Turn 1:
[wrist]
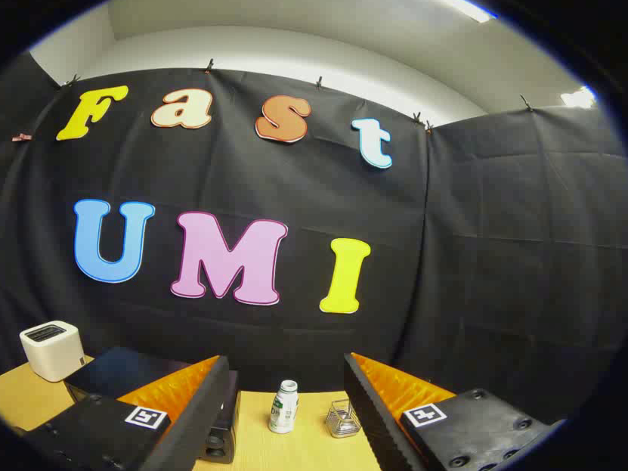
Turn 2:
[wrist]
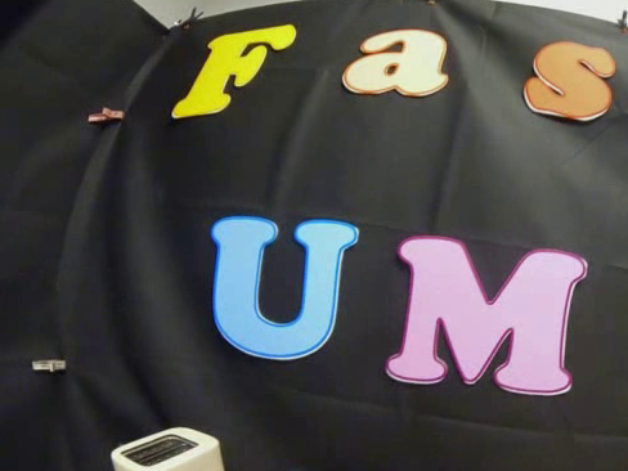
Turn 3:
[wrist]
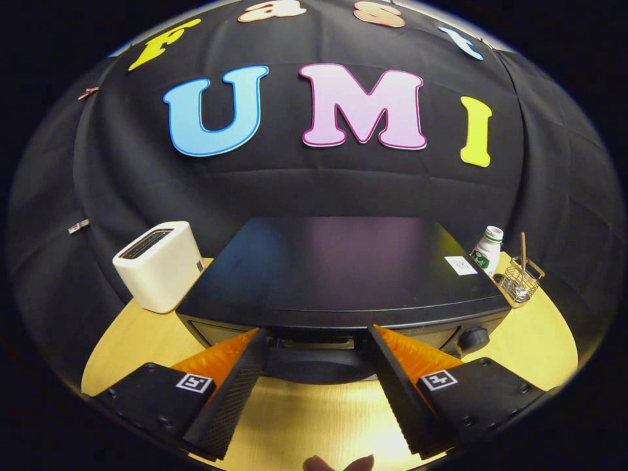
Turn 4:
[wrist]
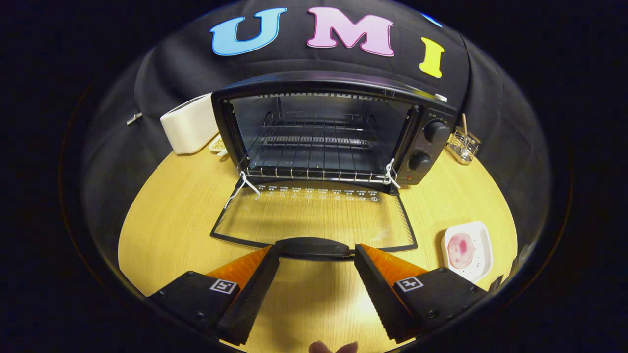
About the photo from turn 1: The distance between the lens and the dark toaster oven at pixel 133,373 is 324 mm.
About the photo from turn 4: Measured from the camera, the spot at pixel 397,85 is 163 mm away.
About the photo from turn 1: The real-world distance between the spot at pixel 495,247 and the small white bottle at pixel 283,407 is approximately 917 mm.
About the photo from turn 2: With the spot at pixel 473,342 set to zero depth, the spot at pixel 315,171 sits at 179 mm.
